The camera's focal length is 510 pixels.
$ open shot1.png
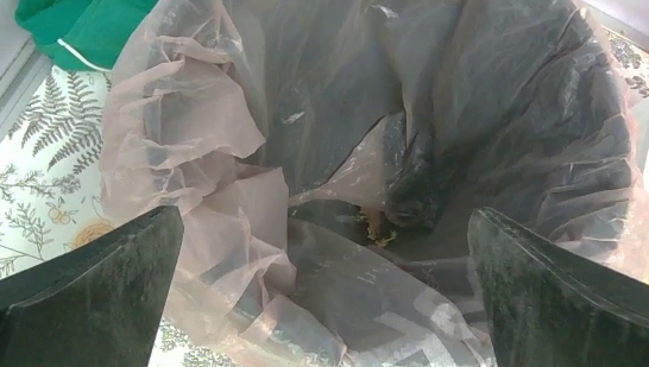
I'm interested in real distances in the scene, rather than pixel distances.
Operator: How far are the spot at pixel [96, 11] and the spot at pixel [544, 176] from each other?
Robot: About 15.3 inches
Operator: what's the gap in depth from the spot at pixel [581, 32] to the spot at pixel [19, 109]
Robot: About 7.8 inches
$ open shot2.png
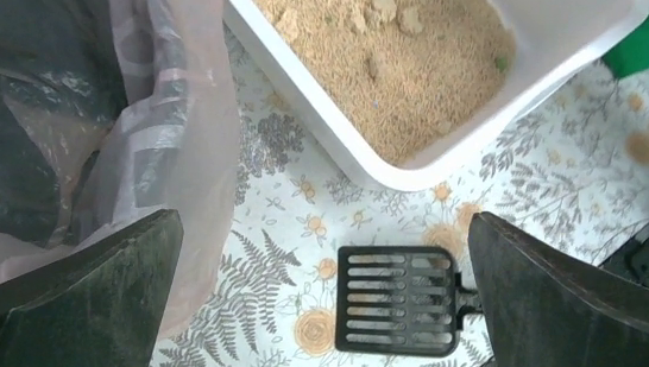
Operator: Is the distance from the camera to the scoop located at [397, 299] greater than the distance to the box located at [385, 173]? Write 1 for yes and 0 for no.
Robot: 1
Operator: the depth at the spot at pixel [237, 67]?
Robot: About 20.3 inches
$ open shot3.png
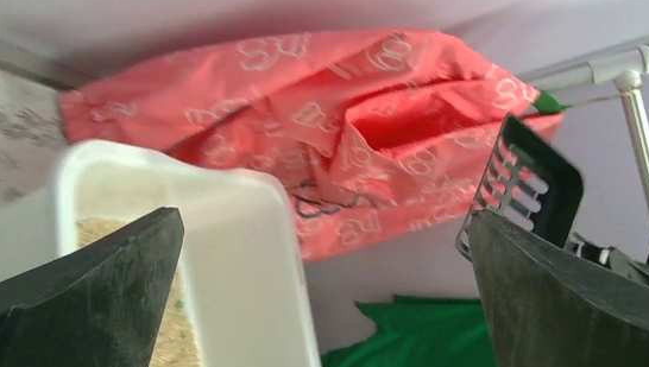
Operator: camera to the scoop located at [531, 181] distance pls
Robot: About 13.3 inches
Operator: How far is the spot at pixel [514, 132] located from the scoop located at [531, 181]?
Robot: About 1.4 inches
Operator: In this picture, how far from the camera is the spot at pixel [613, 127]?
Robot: About 29.6 inches
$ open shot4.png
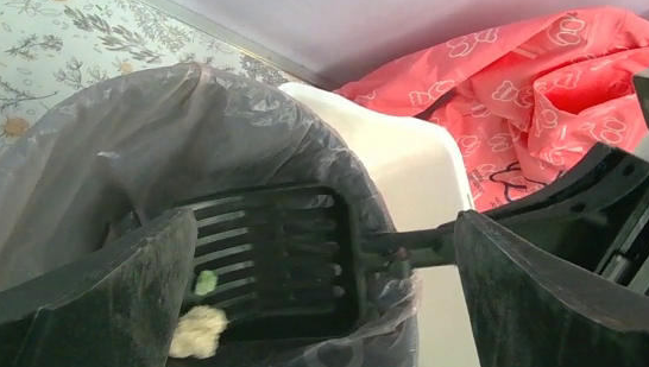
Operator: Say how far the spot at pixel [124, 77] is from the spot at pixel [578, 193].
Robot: About 10.3 inches
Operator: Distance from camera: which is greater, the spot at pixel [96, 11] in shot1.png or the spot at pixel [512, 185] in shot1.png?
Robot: The spot at pixel [96, 11] in shot1.png
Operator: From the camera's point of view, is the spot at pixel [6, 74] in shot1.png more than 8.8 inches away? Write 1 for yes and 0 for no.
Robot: 1
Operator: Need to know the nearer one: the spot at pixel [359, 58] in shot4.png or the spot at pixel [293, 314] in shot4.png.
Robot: The spot at pixel [293, 314] in shot4.png
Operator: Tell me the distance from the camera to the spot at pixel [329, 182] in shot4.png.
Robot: About 12.3 inches
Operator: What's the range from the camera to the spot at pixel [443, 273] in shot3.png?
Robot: About 32.9 inches
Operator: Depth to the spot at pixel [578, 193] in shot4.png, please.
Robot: About 11.8 inches
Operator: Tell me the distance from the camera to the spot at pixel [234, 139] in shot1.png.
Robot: About 9.3 inches
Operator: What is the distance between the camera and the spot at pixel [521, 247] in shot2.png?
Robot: About 4.4 inches
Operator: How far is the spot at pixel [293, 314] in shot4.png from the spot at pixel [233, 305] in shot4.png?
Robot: About 1.5 inches
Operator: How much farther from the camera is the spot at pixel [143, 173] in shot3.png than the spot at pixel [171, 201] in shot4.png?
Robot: 3.1 inches
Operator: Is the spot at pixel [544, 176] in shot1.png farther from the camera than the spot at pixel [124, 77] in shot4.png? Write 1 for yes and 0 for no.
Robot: 1
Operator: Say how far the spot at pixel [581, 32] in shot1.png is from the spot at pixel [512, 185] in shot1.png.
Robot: About 4.1 inches
